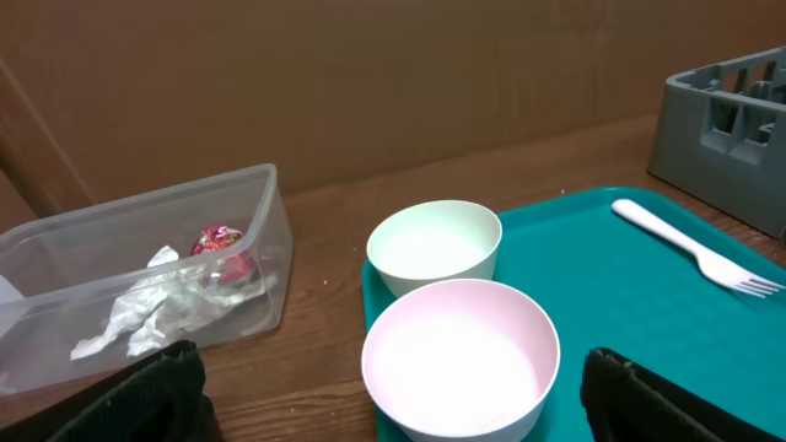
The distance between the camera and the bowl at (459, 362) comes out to 27.6 cm.
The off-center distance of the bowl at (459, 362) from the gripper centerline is 4.6 cm right.
